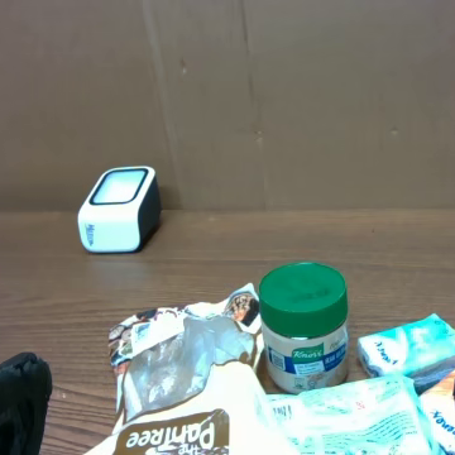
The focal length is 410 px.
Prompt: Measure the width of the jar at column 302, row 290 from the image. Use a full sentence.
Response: The jar at column 302, row 290 has a width of 0.06 meters.

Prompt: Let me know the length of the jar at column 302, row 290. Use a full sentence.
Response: Lengthwise, the jar at column 302, row 290 comes in at around 0.09 meters.

